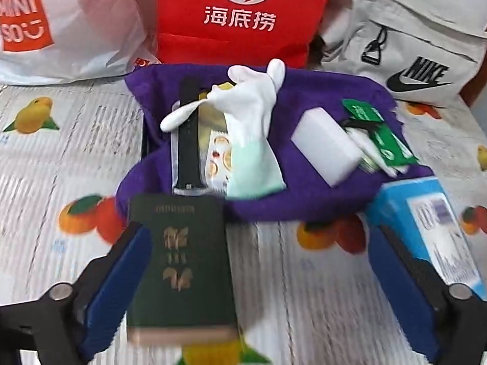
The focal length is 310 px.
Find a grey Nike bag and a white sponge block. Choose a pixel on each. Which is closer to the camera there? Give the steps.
Grey Nike bag: at (388, 38), depth ~ 43.7 cm
White sponge block: at (320, 139), depth ~ 34.9 cm
Compare the depths: 34.9 < 43.7
Answer: white sponge block
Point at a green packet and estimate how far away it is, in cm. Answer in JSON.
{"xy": [397, 155], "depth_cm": 35.9}
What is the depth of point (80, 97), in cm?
36.7
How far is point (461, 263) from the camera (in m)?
0.259
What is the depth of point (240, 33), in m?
0.416
